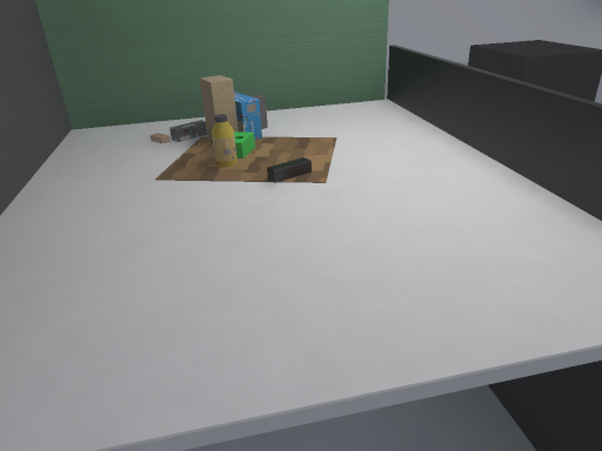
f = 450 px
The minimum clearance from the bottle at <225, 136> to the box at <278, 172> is 13.5 centimetres.
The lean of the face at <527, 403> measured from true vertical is 0°.
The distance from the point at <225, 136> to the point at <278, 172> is 17.8 centimetres.
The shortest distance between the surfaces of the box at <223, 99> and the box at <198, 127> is 5.5 centimetres.
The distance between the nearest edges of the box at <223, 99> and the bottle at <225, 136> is 11.9 centimetres.
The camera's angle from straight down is 62°.
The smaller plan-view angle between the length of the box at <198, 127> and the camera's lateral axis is 40°.
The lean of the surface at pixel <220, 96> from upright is 0°.
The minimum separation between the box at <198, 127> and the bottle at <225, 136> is 24.1 centimetres.
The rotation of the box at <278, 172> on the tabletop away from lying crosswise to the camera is 34°.
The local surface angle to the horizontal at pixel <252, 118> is 90°.
